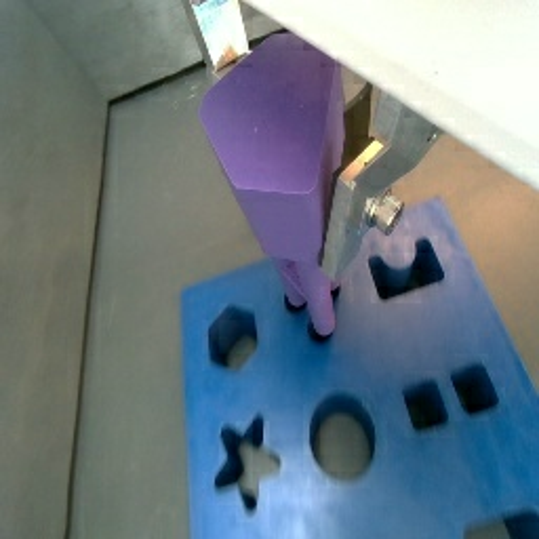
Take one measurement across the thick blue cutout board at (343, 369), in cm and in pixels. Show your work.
True size ≈ 23.5 cm
Edges: (184, 369), (523, 369)
Apparent size = 523 - 184 = 339 px
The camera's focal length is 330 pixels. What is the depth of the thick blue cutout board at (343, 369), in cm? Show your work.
Depth = focal length * true size / apparent size = 330 * 23.5 / 339 = 22.9 cm
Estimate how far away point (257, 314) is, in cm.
26.4
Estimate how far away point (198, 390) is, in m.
0.25
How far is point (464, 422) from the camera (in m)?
0.21
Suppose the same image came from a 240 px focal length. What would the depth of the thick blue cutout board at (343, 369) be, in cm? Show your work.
Depth = focal length * true size / apparent size = 240 * 23.5 / 339 = 16.6 cm
